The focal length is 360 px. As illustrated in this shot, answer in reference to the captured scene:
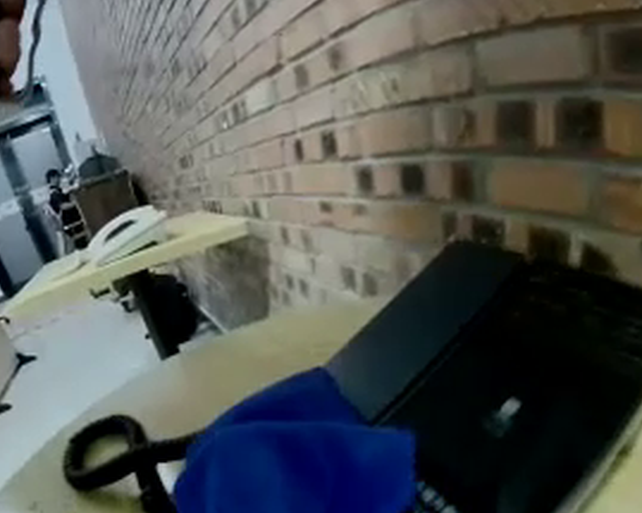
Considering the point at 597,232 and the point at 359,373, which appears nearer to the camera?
the point at 359,373

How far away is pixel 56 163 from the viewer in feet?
13.859

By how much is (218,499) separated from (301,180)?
2.211 feet

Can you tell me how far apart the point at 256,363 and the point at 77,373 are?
2.174 m

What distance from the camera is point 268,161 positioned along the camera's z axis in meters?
0.808

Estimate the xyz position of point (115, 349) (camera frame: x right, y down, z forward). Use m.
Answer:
(-1.321, 0.545, 2.033)

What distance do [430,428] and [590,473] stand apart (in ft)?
0.202

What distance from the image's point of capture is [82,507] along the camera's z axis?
154 mm

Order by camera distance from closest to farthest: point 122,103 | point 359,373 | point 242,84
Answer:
1. point 359,373
2. point 242,84
3. point 122,103

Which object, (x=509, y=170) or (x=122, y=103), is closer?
(x=509, y=170)

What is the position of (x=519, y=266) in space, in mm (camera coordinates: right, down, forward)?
(93, 1, 164)

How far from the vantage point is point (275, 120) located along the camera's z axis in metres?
0.730

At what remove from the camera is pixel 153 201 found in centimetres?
225.1

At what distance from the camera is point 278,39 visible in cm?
63.3

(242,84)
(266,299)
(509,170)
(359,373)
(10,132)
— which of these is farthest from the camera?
(10,132)

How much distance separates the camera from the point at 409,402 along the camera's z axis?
0.448 feet

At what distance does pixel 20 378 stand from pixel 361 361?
282.6cm

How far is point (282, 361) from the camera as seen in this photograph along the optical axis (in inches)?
11.24

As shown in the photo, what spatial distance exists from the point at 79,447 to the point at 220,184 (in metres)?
0.995

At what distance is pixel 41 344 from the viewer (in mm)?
2378

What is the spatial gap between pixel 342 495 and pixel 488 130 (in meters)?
0.391

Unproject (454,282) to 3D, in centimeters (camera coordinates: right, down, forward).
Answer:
(6.5, 1.1, 17.5)

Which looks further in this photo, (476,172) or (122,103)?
(122,103)
